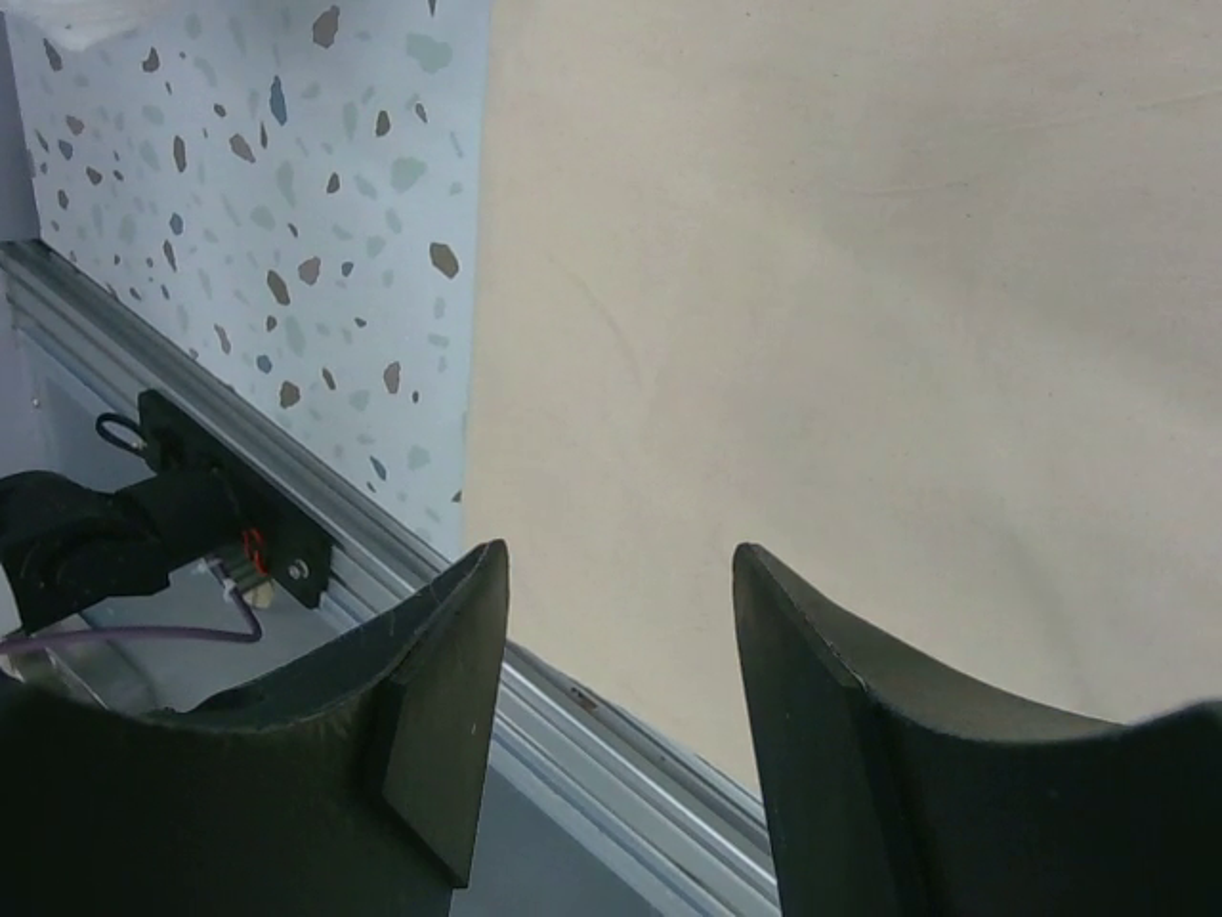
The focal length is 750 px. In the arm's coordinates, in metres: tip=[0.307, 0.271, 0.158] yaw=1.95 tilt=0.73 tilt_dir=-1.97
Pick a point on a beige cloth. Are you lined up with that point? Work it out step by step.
Beige cloth: pixel (850, 281)
Spot straight below the gripper: (843, 389)
Offset right in the image ≈ -0.001 m
Offset up in the image ≈ 0.037 m
Image right, in the arm's axes = (cos(yaw), sin(yaw)) = (cos(1.95), sin(1.95)) = (-0.370, 0.929)
Image up, in the arm's axes = (-sin(yaw), cos(yaw)) = (-0.929, -0.370)
Move = offset right × image right + offset up × image up = -0.001 × (-0.370, 0.929) + 0.037 × (-0.929, -0.370) = (-0.034, -0.015) m
Goal = tip + move = (0.307, 0.271) + (-0.034, -0.015) = (0.273, 0.256) m
Length of the move = √((-0.034)² + (-0.015)²) = 0.037 m
Lined up (within 0.02 m)? 0.037 ≥ 0.02, so no
